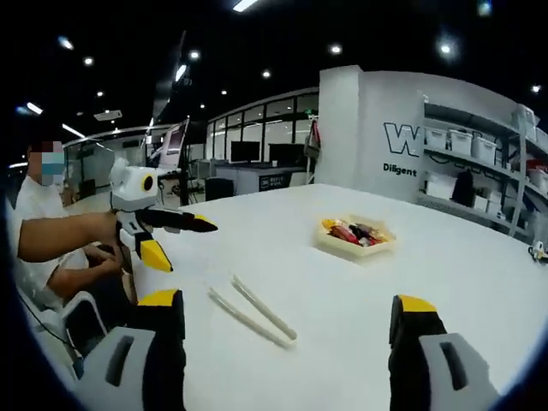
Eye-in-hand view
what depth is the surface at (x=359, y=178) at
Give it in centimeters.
~257.6 cm
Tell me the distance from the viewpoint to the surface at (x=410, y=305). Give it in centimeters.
~7.3 cm
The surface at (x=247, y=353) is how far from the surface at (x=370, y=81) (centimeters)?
~326.7 cm
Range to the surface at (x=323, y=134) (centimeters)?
~259.7 cm
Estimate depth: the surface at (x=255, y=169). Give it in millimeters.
~2287 mm
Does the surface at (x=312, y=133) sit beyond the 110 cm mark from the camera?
Yep
